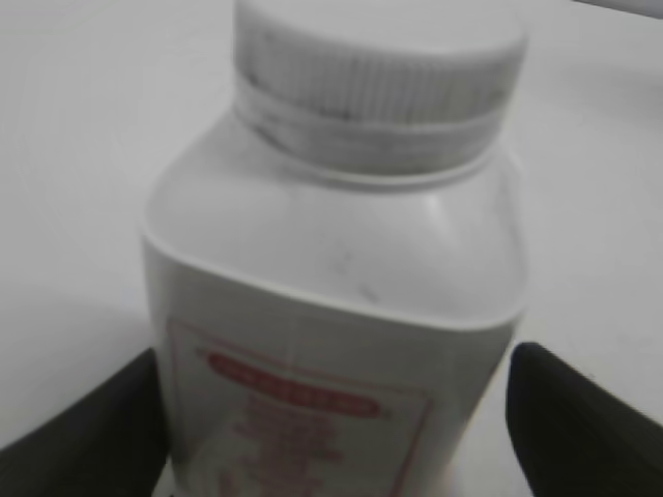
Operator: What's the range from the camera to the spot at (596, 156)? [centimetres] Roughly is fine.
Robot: 28 cm
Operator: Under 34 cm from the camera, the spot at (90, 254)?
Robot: yes
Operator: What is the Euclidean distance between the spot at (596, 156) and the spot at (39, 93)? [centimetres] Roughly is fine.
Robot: 29 cm
